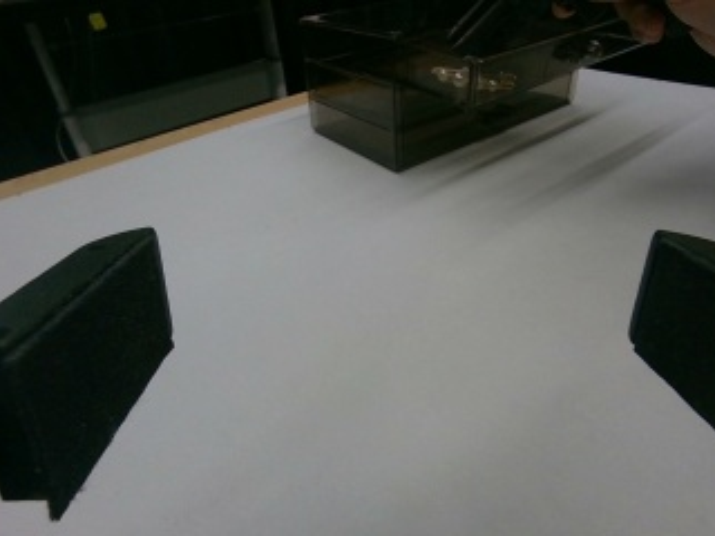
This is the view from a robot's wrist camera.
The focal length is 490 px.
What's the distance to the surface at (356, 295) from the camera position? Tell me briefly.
Estimated at 28 cm.

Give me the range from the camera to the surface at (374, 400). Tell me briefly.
About 22 cm from the camera.

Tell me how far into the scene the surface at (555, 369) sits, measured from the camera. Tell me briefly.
About 22 cm.

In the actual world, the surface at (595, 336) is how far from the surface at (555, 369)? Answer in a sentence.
It's about 3 cm.

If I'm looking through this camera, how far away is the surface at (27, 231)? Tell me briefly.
Looks like 37 cm.

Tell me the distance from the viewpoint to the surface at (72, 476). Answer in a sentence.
I'd say 7 cm.

